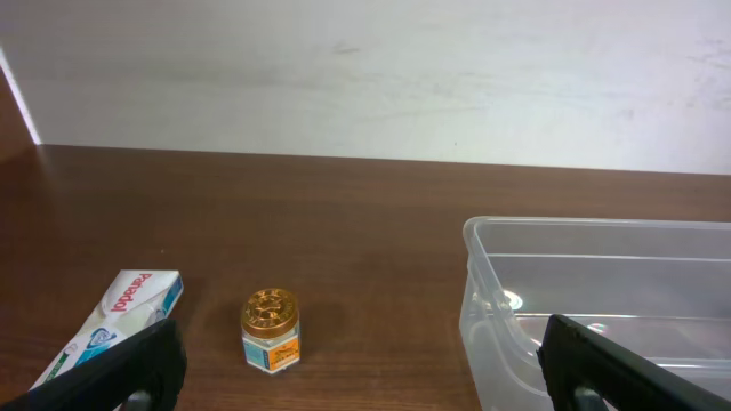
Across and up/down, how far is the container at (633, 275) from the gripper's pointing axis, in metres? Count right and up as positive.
[0.224, -0.116]
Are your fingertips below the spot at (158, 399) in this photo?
no
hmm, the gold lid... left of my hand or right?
left
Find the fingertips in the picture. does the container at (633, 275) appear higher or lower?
higher
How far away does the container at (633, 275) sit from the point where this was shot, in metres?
0.309
